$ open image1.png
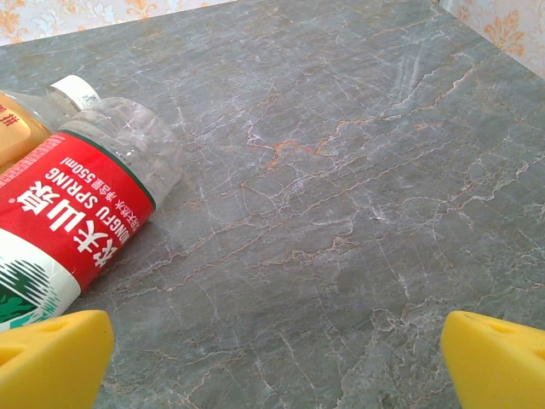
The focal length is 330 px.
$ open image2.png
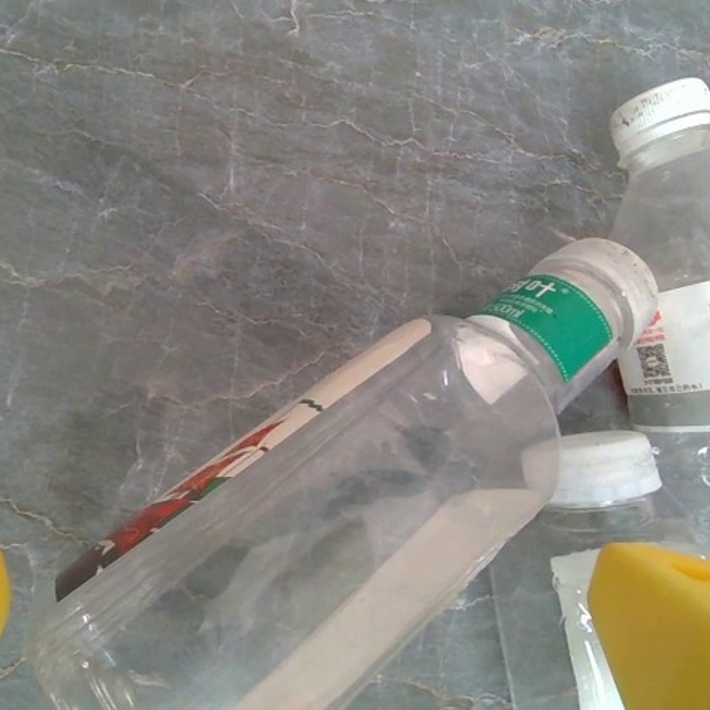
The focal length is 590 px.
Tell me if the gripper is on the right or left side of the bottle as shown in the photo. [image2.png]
Left.

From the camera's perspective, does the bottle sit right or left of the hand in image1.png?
Left.

